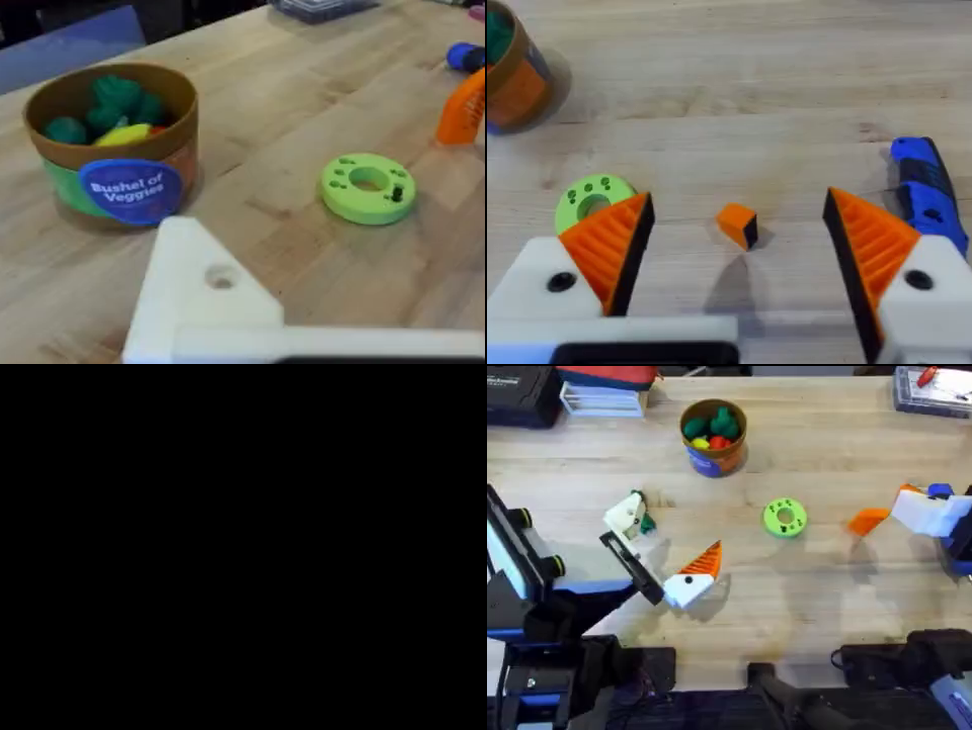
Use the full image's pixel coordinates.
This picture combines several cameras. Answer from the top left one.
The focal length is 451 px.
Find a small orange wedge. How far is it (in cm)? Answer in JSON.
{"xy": [468, 105], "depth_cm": 48.4}
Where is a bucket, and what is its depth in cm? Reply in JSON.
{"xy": [111, 176], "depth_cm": 33.4}
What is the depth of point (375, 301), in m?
0.342
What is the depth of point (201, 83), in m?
0.605
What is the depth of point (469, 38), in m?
0.768
